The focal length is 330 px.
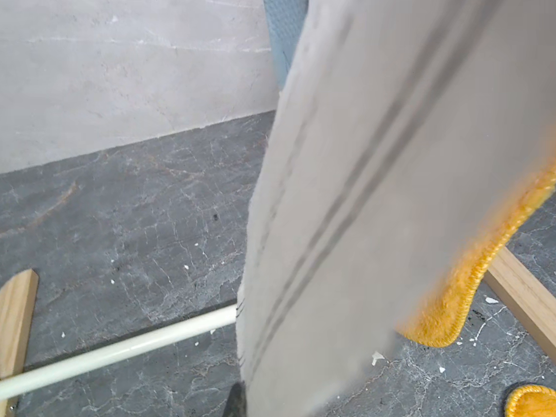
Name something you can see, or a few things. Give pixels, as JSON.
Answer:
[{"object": "white-grey striped insole", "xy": [395, 166]}]

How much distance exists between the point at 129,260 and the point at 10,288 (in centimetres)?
11.0

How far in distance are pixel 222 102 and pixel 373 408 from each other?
407mm

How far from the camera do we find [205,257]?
0.327 meters

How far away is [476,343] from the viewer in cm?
26.5

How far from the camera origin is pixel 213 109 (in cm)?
49.4

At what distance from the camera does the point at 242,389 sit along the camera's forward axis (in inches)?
3.51

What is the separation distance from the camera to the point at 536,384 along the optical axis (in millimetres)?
245

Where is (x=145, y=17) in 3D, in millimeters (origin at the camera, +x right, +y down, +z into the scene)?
(-162, -217, 399)

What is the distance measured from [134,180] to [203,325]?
0.228 metres

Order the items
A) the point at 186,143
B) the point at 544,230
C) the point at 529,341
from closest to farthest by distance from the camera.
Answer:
the point at 529,341 → the point at 544,230 → the point at 186,143

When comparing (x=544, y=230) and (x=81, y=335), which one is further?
(x=544, y=230)

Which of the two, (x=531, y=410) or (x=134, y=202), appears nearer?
(x=531, y=410)

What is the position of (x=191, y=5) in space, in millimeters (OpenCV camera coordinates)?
(-109, -233, 410)

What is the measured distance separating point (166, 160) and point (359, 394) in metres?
0.334

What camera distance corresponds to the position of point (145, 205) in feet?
1.239

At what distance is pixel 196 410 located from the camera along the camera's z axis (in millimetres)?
235

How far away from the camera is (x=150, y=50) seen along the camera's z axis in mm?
421
